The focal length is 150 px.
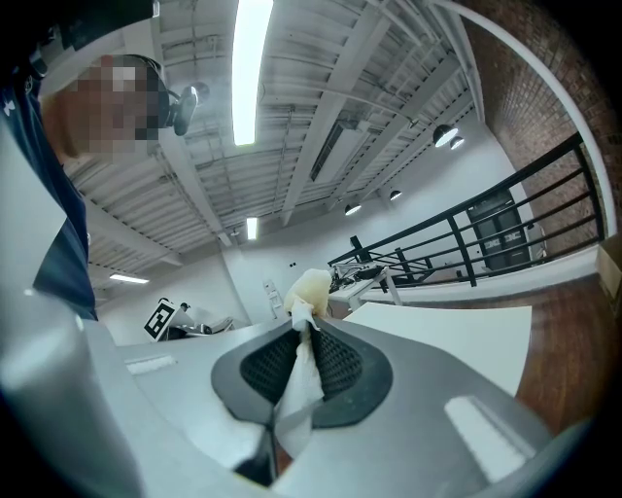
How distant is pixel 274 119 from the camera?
142.5 cm

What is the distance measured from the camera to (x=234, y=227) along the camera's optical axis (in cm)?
327.4

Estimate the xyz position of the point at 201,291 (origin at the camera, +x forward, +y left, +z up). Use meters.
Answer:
(3.154, 2.743, -1.170)

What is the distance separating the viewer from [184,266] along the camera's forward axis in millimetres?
3123

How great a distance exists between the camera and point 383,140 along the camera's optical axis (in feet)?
7.91

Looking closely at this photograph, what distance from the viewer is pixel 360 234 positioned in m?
4.94

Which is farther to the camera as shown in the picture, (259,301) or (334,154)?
(259,301)

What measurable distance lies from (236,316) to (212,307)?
25.84 inches

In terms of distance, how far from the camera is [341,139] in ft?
6.08

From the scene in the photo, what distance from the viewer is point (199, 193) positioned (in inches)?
64.76

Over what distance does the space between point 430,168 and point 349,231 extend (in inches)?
126.12

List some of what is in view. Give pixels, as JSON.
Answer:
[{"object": "tissue", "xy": [309, 291]}]

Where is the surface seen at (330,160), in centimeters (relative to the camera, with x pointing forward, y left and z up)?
(225.7, -34.8, 142.4)

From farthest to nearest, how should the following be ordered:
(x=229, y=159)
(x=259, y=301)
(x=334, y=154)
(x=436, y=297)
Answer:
(x=259, y=301)
(x=334, y=154)
(x=229, y=159)
(x=436, y=297)

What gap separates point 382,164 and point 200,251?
5538 millimetres

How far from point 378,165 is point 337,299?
3996 millimetres

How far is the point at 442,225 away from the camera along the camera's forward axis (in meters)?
3.30

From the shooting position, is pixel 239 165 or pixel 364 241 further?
pixel 364 241
